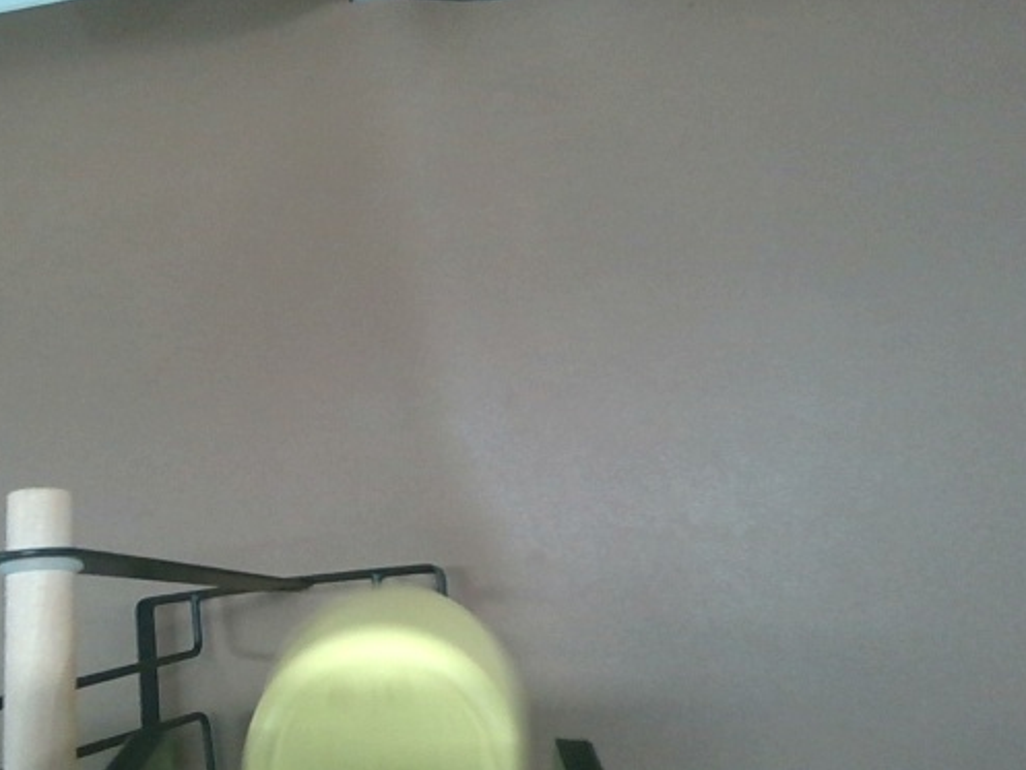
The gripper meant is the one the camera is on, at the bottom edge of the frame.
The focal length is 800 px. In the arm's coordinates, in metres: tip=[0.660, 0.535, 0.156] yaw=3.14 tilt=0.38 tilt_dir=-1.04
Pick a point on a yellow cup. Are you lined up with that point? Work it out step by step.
Yellow cup: at (380, 764)
Where the gripper would land: (367, 768)
Error right in the image: about 0.004 m
Error up in the image: about 0.001 m
Image right, in the arm's axes = (cos(yaw), sin(yaw)) = (cos(3.14), sin(3.14)) = (-1.000, 0.002)
Image up, in the arm's axes = (-sin(yaw), cos(yaw)) = (-0.002, -1.000)
Move = error right * image right + error up * image up = 0.004 * (-1.000, 0.002) + 0.001 * (-0.002, -1.000) = (-0.004, -0.001) m
Goal = tip + move = (0.660, 0.535) + (-0.004, -0.001) = (0.656, 0.534) m
Length of the move = sqrt((-0.004)^2 + (-0.001)^2) = 0.004 m
Lined up (within 0.02 m)? 0.004 < 0.02, so yes
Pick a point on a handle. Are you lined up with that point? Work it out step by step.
Handle: at (36, 638)
Where the gripper would land: (367, 768)
Error right in the image: about -0.064 m
Error up in the image: about 0.027 m
Image right, in the arm's axes = (cos(yaw), sin(yaw)) = (cos(3.14), sin(3.14)) = (-1.000, 0.002)
Image up, in the arm's axes = (-sin(yaw), cos(yaw)) = (-0.002, -1.000)
Move = error right * image right + error up * image up = -0.064 * (-1.000, 0.002) + 0.027 * (-0.002, -1.000) = (0.064, -0.027) m
Goal = tip + move = (0.660, 0.535) + (0.064, -0.027) = (0.724, 0.508) m
Length of the move = sqrt(0.064^2 + (-0.027)^2) = 0.069 m
Lined up (within 0.02 m)? 0.069 >= 0.02, so no
